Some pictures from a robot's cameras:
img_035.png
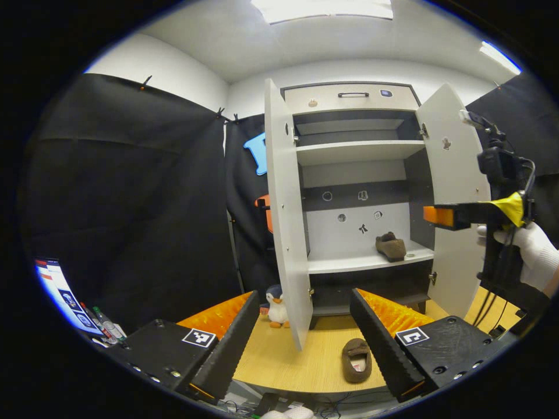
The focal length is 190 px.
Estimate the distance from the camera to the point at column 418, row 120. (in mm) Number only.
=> 437
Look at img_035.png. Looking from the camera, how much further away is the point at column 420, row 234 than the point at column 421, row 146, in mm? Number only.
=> 128
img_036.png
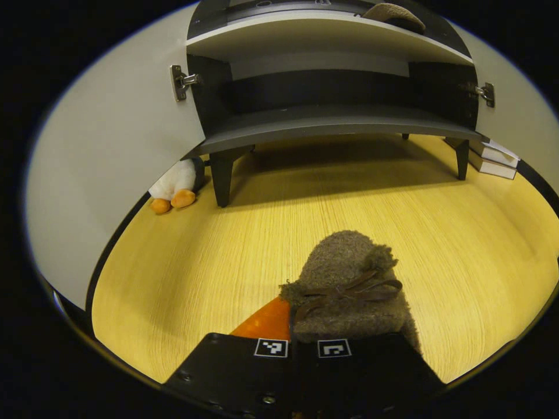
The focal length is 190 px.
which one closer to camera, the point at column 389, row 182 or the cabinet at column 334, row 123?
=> cabinet at column 334, row 123
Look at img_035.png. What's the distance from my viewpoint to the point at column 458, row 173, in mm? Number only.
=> 299
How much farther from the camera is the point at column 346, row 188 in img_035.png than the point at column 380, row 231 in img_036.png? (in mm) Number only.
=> 578
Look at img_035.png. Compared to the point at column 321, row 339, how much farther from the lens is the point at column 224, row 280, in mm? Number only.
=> 579
